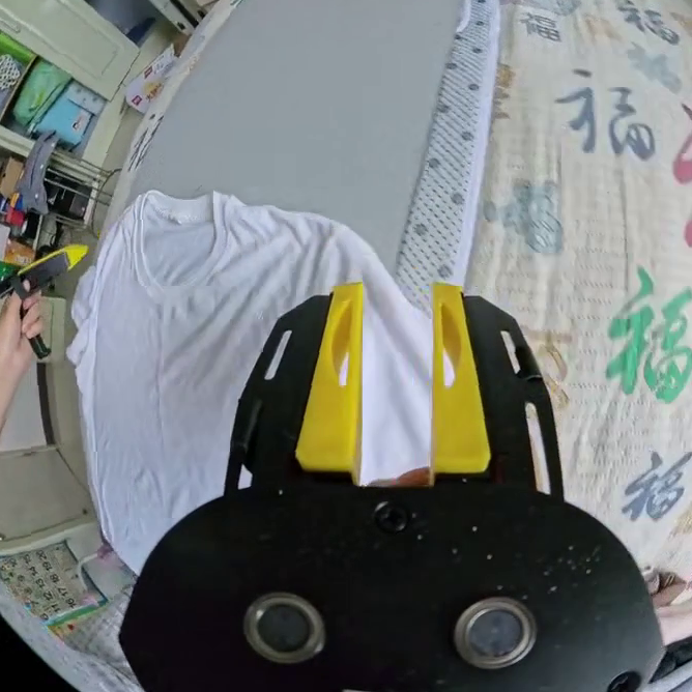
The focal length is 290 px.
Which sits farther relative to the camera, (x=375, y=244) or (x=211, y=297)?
(x=211, y=297)

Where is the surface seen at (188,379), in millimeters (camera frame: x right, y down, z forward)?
(-192, 46, 336)

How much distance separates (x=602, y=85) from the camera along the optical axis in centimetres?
15.1

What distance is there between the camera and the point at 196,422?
337mm

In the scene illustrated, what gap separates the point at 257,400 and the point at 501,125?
30.7 cm

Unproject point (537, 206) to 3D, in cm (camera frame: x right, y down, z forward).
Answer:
(16.7, -11.8, 20.0)

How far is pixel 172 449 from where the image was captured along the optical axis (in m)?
0.361

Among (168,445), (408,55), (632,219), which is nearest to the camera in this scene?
(632,219)

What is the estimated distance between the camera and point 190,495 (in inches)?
14.13

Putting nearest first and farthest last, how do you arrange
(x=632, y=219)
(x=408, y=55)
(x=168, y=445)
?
(x=632, y=219)
(x=408, y=55)
(x=168, y=445)

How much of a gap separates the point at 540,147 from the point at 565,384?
22.3 centimetres

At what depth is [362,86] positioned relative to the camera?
9.58 inches

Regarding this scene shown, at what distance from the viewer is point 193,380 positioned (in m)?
0.333

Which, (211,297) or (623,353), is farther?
(211,297)

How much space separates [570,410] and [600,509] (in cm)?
11.8

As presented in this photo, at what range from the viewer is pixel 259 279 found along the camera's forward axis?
0.923 ft

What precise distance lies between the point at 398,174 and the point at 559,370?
231 mm

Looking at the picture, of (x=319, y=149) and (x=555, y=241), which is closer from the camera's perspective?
(x=555, y=241)

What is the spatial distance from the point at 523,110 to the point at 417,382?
11.47 inches

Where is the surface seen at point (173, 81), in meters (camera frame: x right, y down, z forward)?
(-0.394, -0.514, 0.393)

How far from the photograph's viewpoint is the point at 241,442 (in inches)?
2.87

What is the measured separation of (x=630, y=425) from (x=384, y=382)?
0.233m

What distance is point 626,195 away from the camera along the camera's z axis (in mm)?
164
